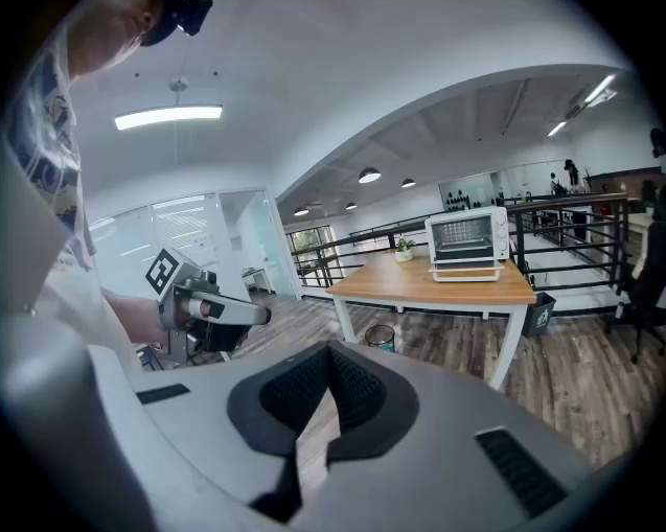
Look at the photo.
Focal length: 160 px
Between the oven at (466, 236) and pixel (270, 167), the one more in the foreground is the oven at (466, 236).
